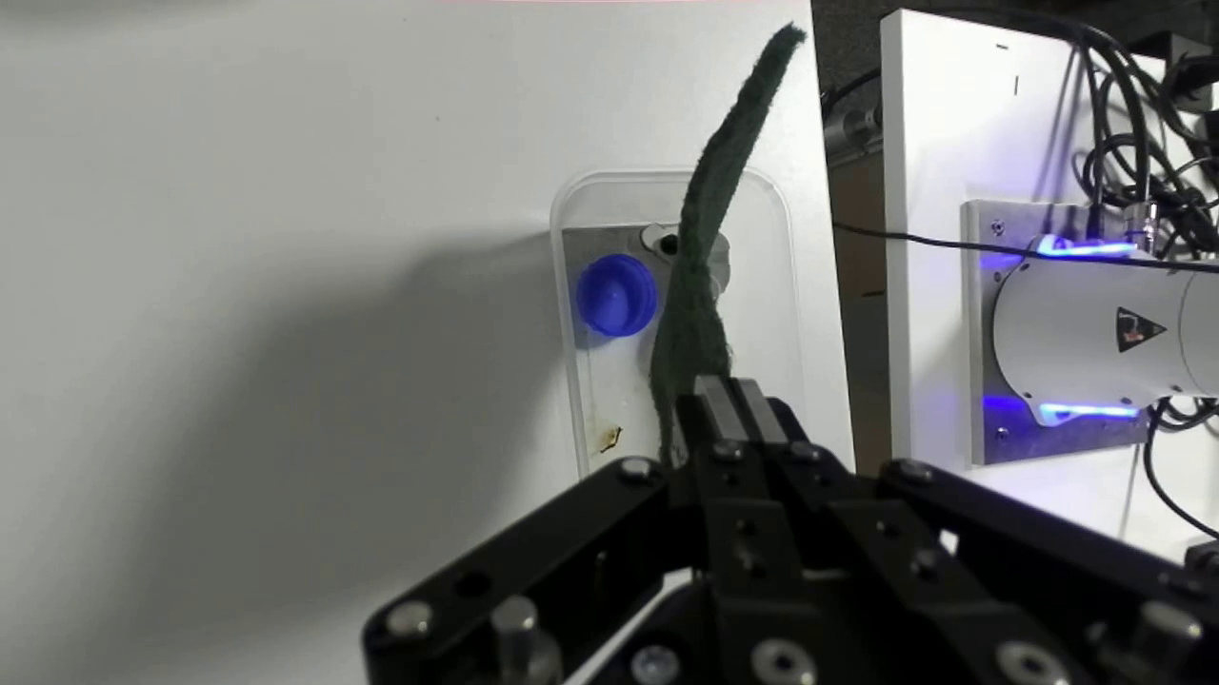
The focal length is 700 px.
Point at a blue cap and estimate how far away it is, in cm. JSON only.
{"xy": [615, 291], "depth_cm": 31.9}
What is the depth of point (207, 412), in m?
0.273
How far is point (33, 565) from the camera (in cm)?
25.3
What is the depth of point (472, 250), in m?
0.311
